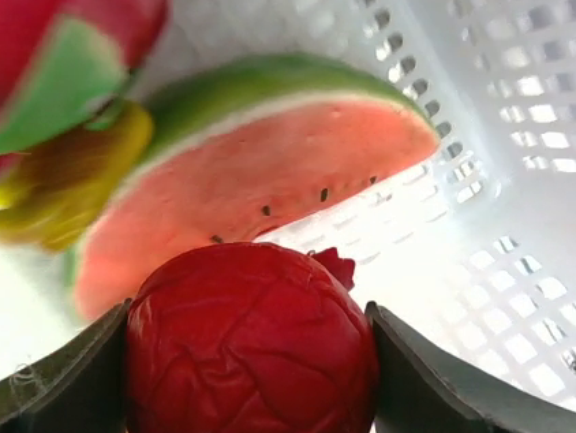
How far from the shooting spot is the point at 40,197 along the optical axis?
0.456 ft

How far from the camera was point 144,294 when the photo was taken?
122 mm

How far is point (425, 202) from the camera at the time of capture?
226mm

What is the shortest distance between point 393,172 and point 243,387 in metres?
0.115

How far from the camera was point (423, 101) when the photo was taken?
0.211 metres

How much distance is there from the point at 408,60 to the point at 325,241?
0.252 feet

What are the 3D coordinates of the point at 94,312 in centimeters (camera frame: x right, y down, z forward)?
(-6.8, 3.4, 18.4)

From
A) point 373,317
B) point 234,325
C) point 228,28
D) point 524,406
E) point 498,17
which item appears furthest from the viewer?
point 228,28

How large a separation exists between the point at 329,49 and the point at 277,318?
12.5cm

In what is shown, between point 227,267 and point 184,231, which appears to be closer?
point 227,267

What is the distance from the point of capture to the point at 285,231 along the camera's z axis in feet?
0.720

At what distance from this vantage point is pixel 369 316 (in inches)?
5.51

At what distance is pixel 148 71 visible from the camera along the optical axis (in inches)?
7.69

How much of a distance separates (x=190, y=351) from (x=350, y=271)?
7.3 centimetres

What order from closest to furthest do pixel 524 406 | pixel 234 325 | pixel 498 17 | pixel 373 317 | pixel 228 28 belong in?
1. pixel 524 406
2. pixel 234 325
3. pixel 373 317
4. pixel 498 17
5. pixel 228 28

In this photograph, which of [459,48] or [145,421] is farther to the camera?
[459,48]

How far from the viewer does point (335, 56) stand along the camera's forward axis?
203mm

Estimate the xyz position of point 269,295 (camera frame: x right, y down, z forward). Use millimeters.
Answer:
(-4, 17, 113)

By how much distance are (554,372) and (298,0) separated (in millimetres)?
152

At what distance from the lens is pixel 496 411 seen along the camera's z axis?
7.7cm

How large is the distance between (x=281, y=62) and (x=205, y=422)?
0.381 feet

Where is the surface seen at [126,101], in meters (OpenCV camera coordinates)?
(-0.045, -0.032, 0.149)

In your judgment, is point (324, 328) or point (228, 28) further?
point (228, 28)
